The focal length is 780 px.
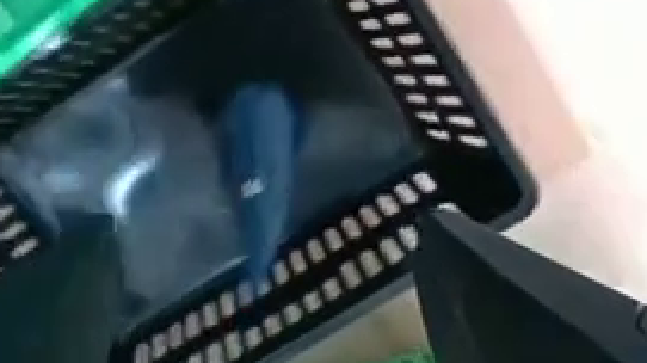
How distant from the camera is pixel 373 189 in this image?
26.8 cm

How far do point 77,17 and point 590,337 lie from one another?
16.0cm

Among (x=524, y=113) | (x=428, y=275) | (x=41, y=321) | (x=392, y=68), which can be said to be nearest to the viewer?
(x=41, y=321)

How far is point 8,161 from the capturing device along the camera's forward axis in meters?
0.253

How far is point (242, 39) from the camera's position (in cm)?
25.4

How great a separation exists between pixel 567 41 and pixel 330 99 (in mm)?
80

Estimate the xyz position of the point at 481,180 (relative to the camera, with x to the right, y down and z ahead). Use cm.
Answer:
(4.4, -0.1, 23.5)

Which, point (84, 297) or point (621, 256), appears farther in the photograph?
point (621, 256)

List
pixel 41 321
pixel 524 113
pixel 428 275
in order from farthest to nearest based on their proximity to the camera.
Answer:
1. pixel 524 113
2. pixel 428 275
3. pixel 41 321

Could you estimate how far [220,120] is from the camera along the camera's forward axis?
0.260m

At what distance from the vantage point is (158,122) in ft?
0.845

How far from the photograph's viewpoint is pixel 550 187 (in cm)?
28.0

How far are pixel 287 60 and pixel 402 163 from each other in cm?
5.2

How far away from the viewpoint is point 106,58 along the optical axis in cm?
23.9

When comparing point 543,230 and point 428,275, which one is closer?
point 428,275

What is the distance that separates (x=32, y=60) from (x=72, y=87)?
0.047m

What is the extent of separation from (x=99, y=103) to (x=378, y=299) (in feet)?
0.365

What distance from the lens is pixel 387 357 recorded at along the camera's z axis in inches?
11.13

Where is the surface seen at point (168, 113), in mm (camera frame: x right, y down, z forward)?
(-53, -23, 257)

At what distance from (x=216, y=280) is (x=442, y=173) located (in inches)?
3.33

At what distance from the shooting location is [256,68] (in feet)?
0.843

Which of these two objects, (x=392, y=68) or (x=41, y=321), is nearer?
(x=41, y=321)

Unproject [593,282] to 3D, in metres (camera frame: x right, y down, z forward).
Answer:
(0.028, 0.010, 0.087)
